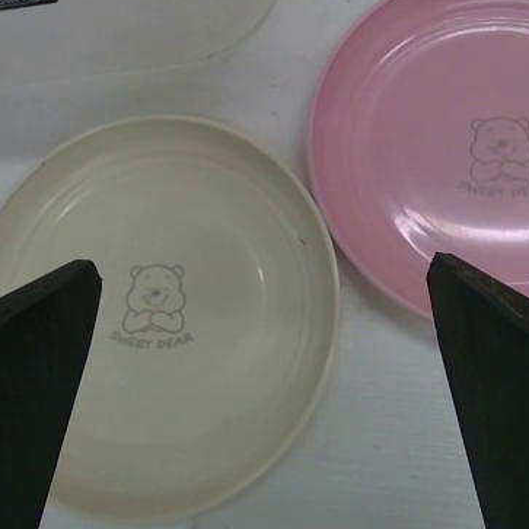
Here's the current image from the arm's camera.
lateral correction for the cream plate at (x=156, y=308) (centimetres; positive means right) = -6.1
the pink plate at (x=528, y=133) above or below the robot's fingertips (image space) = above
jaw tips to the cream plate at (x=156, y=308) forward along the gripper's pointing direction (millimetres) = 70
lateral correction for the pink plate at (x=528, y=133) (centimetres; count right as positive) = +13.5
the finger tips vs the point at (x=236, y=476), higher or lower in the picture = higher
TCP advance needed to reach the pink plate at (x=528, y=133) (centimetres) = 13.7
